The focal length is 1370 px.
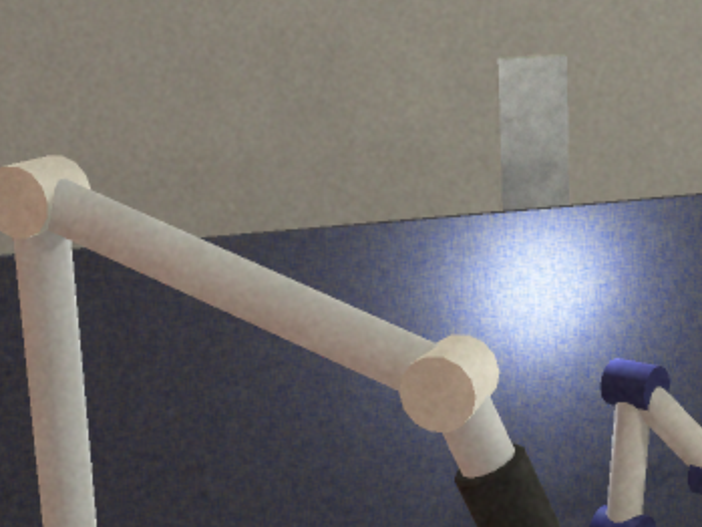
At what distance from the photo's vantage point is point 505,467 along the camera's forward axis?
1.006 metres

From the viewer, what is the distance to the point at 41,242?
1.155 m

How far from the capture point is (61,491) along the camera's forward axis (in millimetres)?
1202

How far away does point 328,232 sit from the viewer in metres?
2.118

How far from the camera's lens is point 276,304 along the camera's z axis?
3.456ft
